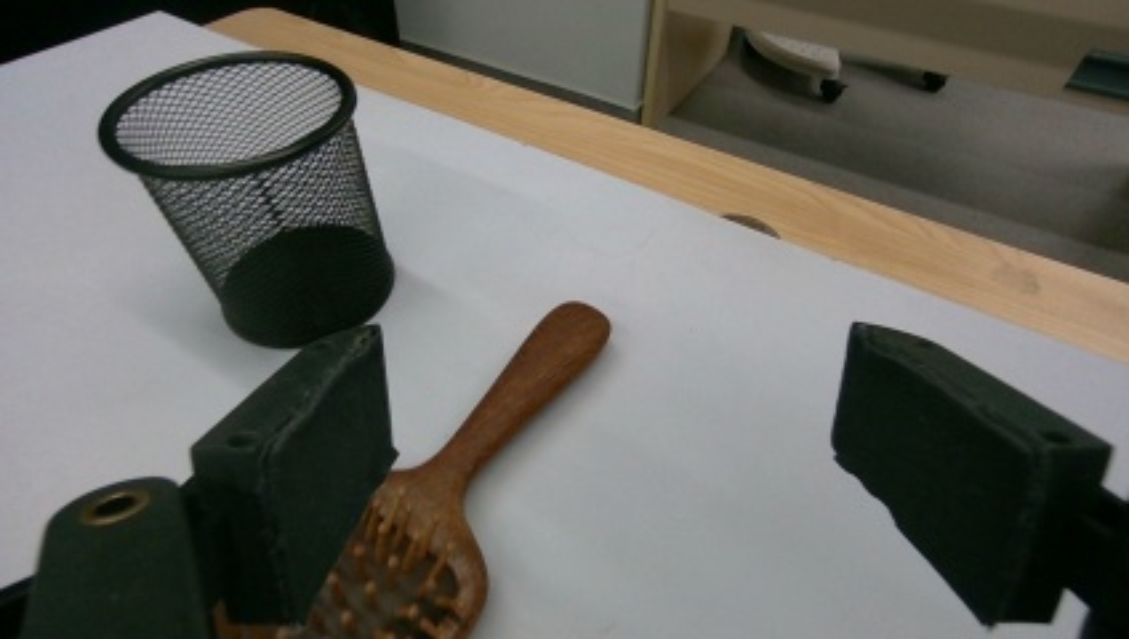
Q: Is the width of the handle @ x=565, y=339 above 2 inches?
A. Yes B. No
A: B.
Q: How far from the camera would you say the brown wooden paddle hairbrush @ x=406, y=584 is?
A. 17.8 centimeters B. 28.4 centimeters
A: A.
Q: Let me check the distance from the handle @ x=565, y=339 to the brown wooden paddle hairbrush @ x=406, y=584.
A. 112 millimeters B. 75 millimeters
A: A.
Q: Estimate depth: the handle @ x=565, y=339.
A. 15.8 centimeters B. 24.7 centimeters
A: B.
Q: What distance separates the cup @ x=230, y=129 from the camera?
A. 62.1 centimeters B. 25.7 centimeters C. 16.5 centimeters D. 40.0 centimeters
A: B.
